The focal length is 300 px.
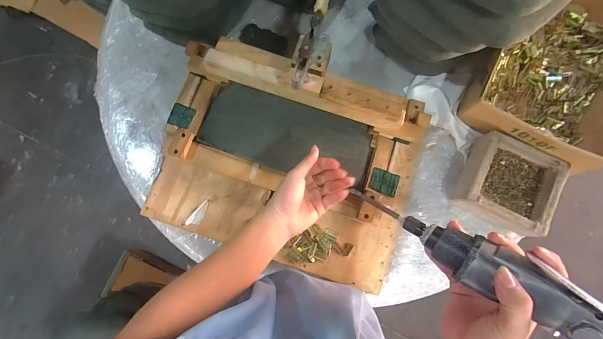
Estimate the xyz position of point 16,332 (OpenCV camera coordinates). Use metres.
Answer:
(-1.380, 0.789, 1.467)

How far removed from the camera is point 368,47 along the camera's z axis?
2.439ft

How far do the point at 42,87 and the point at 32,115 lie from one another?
0.153m

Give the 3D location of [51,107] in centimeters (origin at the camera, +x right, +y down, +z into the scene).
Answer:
(-128.2, -32.0, 155.8)

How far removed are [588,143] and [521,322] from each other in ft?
2.245

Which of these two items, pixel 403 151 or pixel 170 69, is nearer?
pixel 403 151

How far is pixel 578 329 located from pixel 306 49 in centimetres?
47.3

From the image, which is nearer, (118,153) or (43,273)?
(118,153)

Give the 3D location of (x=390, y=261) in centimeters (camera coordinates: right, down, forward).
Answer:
(19.5, 20.2, 66.1)

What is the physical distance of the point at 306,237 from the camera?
64.6 centimetres

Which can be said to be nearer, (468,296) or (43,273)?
(468,296)

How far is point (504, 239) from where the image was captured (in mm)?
320

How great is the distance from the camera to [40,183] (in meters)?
1.490

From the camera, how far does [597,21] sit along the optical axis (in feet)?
2.451

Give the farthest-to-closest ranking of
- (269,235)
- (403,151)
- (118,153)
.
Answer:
(118,153) → (403,151) → (269,235)

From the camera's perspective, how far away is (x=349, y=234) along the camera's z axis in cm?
65.5

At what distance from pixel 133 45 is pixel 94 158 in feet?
3.522

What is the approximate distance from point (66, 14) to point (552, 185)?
202.7 centimetres

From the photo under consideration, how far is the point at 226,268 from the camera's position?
1.327ft

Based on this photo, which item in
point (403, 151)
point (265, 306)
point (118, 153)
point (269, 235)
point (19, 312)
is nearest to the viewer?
point (265, 306)

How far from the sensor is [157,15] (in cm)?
62.5

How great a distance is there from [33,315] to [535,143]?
2134mm

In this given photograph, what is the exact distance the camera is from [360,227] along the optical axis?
0.657 meters
